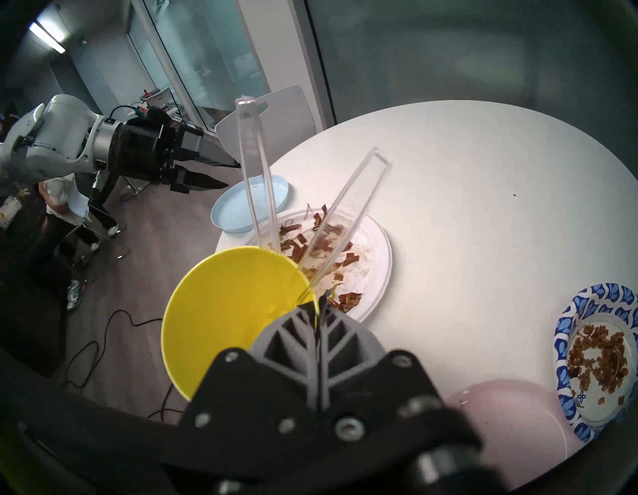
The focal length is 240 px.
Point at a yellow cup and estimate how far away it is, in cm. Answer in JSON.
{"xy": [242, 287], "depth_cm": 16.0}
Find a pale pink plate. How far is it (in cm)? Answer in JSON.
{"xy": [523, 428], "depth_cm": 16.7}
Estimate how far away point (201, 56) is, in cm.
215.7
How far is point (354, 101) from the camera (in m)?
1.135
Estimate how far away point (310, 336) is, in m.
0.096
